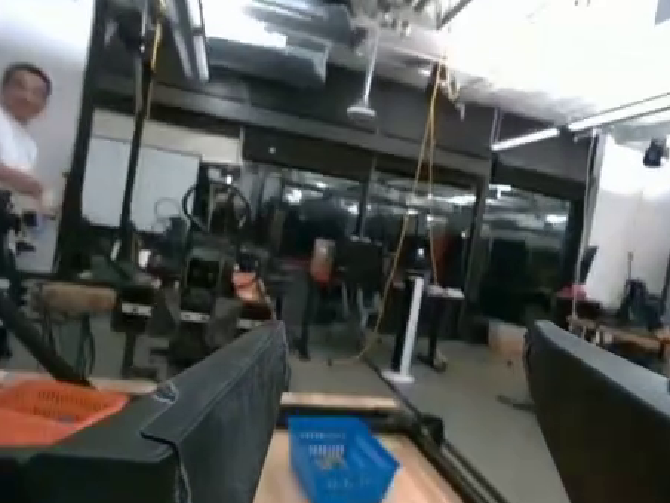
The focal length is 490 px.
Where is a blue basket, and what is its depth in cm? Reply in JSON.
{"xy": [332, 453], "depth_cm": 70.7}
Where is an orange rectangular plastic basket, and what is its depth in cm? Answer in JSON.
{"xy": [42, 402], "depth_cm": 66.6}
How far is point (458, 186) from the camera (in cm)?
493.7
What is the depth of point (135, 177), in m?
3.91
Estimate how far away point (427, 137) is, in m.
4.87
